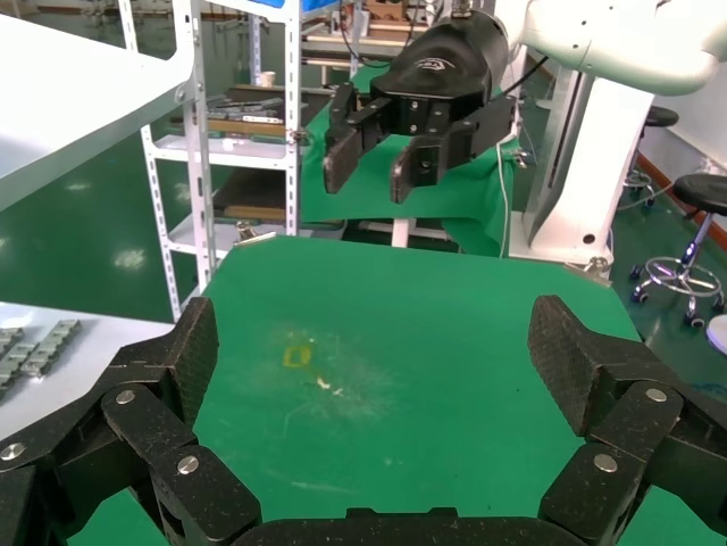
The real-world distance between the surface at x=167, y=236 and the surface at x=539, y=250 is approximately five feet.
From the lens, the surface at x=469, y=81 is about one foot away.
The distance between the lens and the surface at x=652, y=234 is ten feet.
